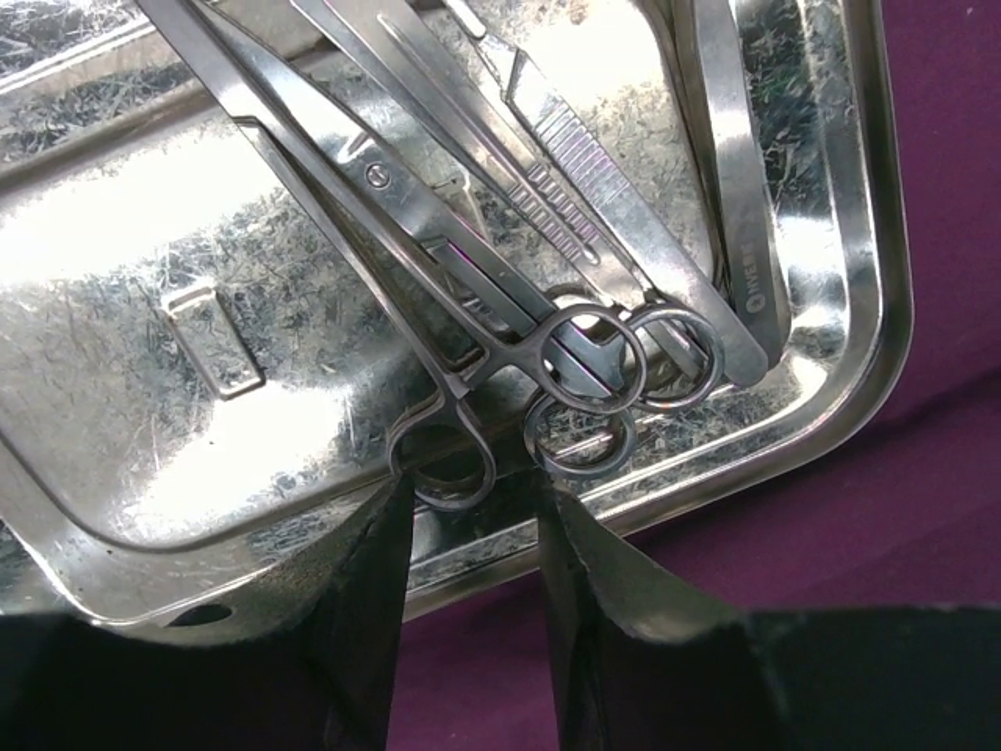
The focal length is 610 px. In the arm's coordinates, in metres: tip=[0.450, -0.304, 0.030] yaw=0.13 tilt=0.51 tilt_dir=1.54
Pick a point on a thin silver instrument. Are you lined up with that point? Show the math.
Thin silver instrument: at (560, 133)
Going straight down, the gripper lands at: (476, 476)
Error right in the picture: about 0.019 m
Error up in the picture: about 0.078 m
Picture right, in the arm's axes = (cos(yaw), sin(yaw)) = (cos(0.13), sin(0.13)) = (0.992, 0.130)
Picture up, in the arm's axes = (-sin(yaw), cos(yaw)) = (-0.130, 0.992)
Move = error right * picture right + error up * picture up = 0.019 * (0.992, 0.130) + 0.078 * (-0.130, 0.992) = (0.009, 0.080) m
Target = tip + move = (0.450, -0.304) + (0.009, 0.080) = (0.459, -0.224) m
Distance to move = sqrt(0.009^2 + 0.080^2) = 0.081 m
Lined up (within 0.02 m)? 0.081 >= 0.02, so no
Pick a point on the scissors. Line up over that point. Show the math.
Scissors: at (269, 100)
Going straight down, the gripper lands at: (476, 476)
Error right in the picture: about -0.039 m
Error up in the picture: about 0.084 m
Picture right, in the arm's axes = (cos(yaw), sin(yaw)) = (cos(0.13), sin(0.13)) = (0.992, 0.130)
Picture up, in the arm's axes = (-sin(yaw), cos(yaw)) = (-0.130, 0.992)
Move = error right * picture right + error up * picture up = -0.039 * (0.992, 0.130) + 0.084 * (-0.130, 0.992) = (-0.050, 0.078) m
Target = tip + move = (0.450, -0.304) + (-0.050, 0.078) = (0.400, -0.226) m
Distance to move = sqrt((-0.050)^2 + 0.078^2) = 0.093 m
Already lined up (within 0.02 m)? 0.093 >= 0.02, so no
